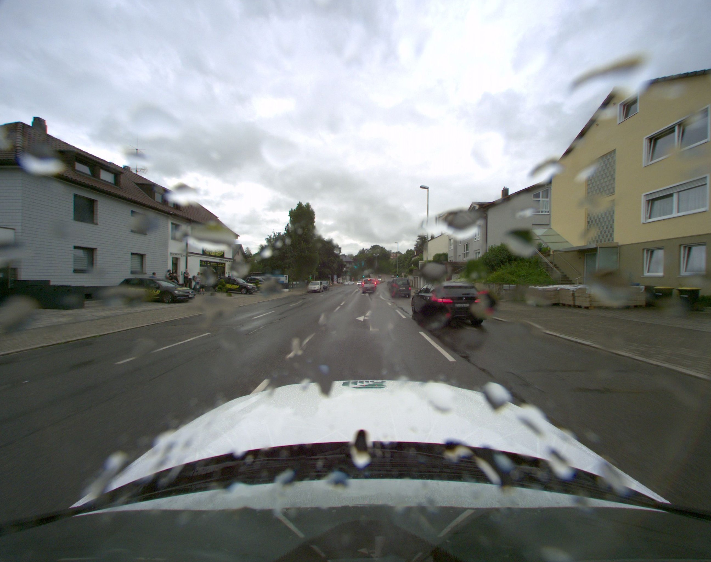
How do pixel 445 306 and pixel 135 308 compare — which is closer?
pixel 445 306

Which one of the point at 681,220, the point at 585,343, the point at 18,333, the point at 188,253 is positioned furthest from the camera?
the point at 188,253

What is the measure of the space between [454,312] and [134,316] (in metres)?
12.4

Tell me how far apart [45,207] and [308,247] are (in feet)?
117

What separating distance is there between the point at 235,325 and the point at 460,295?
25.7ft

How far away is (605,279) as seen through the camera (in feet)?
47.4

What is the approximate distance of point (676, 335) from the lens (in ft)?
21.7

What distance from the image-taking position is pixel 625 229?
14.1 metres

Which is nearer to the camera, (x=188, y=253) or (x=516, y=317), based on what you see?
(x=516, y=317)

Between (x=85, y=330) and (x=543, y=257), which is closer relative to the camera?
(x=85, y=330)

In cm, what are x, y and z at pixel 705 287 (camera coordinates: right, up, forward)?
(1403, -31, 1080)

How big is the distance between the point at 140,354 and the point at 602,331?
450 inches

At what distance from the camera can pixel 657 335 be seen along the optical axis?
6749mm

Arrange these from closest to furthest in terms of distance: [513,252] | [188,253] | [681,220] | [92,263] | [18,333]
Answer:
[18,333] → [681,220] → [92,263] → [513,252] → [188,253]

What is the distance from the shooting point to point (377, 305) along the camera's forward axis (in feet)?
53.0

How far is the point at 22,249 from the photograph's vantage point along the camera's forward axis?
12.4 meters

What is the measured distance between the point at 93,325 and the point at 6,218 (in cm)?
926

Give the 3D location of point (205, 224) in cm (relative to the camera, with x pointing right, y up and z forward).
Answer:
(-1511, 529, 2600)

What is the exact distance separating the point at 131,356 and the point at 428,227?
23330mm

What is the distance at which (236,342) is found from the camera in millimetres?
6745

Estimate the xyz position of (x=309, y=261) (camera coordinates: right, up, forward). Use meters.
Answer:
(-9.09, 3.10, 47.14)

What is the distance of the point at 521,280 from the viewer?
1788 cm

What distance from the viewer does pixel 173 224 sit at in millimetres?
22527
